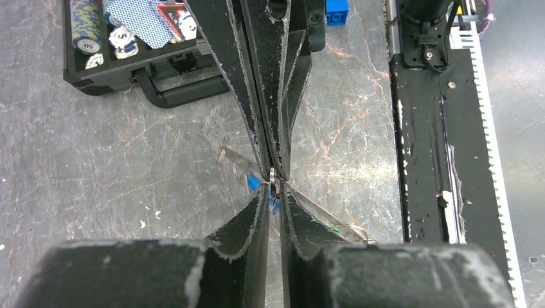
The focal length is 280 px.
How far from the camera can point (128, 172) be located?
403mm

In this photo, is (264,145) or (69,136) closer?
(264,145)

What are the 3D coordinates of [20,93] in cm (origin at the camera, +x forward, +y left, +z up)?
(45.1, 42.0, 10.1)

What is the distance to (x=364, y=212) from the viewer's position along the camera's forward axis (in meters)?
0.37

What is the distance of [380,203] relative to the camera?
0.37m

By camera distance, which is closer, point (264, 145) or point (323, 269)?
point (323, 269)

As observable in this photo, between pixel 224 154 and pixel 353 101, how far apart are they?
8.01 inches

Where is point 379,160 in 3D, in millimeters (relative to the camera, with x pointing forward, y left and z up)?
(384, -142, -8)

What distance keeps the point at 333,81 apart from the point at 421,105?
5.15 inches

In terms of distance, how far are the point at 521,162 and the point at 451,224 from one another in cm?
13.0

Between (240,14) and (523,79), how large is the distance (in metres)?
0.47

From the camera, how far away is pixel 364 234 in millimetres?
360

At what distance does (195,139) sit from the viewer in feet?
1.34

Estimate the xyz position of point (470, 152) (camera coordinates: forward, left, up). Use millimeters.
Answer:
(375, -264, 3)

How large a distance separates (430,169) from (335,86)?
17.7 centimetres

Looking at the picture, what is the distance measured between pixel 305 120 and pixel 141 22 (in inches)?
10.77

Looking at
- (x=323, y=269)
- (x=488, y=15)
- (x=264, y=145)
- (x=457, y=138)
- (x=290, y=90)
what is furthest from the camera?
(x=488, y=15)

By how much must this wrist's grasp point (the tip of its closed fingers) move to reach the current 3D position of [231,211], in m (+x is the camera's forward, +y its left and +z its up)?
(0.231, 0.061, -0.059)

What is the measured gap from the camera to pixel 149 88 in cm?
39.5

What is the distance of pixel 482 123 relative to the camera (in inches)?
15.09

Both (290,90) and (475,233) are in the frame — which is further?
(475,233)

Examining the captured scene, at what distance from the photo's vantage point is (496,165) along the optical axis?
36.8cm

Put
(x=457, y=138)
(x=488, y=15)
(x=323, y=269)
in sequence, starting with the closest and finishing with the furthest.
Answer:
(x=323, y=269) → (x=457, y=138) → (x=488, y=15)

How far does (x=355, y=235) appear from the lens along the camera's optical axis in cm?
36.1

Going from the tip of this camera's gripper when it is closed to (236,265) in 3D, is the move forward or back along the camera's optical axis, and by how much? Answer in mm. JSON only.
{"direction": "back", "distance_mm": 106}

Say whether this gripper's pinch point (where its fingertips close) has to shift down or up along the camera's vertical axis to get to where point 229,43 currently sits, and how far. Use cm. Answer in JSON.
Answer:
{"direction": "up", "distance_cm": 6.5}

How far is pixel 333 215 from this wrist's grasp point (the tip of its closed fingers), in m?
0.24
